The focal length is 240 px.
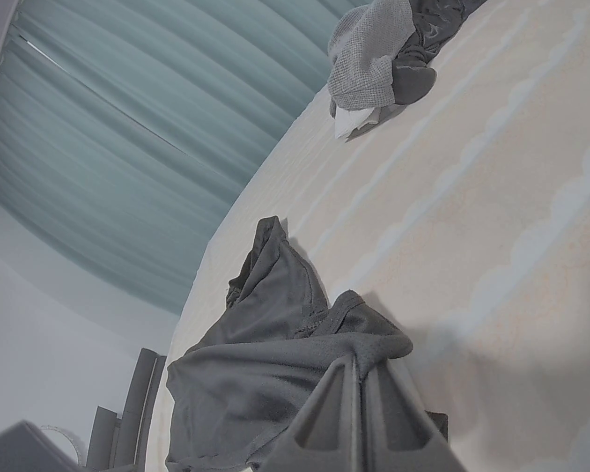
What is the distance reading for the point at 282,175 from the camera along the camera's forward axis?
60.1cm

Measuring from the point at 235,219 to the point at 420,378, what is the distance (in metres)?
0.880

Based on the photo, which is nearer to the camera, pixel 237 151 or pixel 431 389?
pixel 431 389

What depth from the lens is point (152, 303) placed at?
7.810 ft

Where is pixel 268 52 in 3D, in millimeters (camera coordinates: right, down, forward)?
(-203, -1033, 1202)

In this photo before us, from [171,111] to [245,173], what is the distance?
0.619 meters

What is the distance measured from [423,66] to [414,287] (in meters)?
0.263

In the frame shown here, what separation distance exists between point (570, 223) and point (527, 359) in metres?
0.062

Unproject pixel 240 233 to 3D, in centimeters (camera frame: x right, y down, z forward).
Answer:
(-15.1, -0.5, 68.6)

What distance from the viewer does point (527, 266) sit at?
74mm

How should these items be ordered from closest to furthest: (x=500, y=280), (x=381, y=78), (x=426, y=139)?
(x=500, y=280)
(x=426, y=139)
(x=381, y=78)

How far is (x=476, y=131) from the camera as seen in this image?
132 millimetres

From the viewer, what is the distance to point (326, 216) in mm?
270

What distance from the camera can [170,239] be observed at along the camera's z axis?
1.976m

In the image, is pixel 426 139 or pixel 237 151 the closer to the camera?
pixel 426 139

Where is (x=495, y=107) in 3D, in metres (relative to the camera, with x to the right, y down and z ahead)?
(0.140, -0.095, 0.123)

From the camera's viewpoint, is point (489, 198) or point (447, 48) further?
point (447, 48)

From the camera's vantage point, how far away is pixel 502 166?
103 millimetres

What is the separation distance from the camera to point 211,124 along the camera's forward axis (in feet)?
4.676

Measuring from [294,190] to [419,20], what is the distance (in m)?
0.334

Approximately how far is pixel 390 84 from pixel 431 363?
0.867 ft

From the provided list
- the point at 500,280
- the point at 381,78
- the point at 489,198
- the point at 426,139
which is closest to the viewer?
the point at 500,280

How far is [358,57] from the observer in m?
0.226
